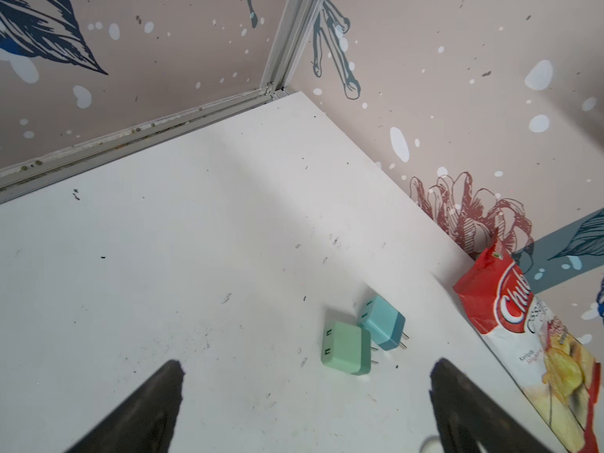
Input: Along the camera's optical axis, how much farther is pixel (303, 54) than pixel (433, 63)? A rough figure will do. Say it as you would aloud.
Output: ten centimetres
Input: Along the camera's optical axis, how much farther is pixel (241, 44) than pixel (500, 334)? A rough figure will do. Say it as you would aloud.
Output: six centimetres
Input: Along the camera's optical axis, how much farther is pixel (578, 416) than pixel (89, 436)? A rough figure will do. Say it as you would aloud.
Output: thirty-one centimetres
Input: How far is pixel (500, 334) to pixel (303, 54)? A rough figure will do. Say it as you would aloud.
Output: fifty-five centimetres
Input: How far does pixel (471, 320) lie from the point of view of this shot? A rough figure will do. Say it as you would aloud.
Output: thirty-eight centimetres
